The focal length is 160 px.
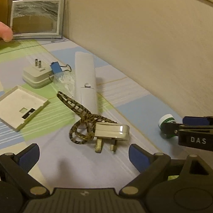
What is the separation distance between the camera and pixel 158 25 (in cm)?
29.1

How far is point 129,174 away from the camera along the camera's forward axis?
20.0 cm

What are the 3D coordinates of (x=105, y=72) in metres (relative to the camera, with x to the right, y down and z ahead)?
(-0.001, -0.086, 0.395)

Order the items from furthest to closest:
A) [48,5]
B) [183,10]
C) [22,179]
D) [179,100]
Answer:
[48,5], [179,100], [183,10], [22,179]

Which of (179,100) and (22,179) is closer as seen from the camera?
(22,179)

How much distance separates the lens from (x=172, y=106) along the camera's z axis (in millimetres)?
336

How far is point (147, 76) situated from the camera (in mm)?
362

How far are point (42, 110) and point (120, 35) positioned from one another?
0.269 metres

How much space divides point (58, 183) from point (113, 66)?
1.128 ft

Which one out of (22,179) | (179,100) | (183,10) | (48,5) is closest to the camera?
(22,179)

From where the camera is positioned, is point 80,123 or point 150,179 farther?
point 80,123

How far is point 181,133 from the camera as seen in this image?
0.573 feet

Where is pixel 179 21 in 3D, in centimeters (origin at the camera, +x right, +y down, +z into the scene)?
(14.9, -16.4, 25.3)

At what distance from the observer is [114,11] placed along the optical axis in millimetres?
356

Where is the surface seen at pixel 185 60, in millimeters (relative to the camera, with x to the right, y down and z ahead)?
(161, -90, 278)

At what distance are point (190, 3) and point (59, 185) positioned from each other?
1.197 ft

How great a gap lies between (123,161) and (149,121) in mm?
106

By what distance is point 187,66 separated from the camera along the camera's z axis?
278 millimetres

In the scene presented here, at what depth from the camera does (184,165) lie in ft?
0.262

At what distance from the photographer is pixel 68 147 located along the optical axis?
0.702 ft

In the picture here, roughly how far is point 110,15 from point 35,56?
24.2 cm

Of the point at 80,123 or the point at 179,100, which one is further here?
the point at 179,100

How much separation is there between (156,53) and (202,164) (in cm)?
29.1
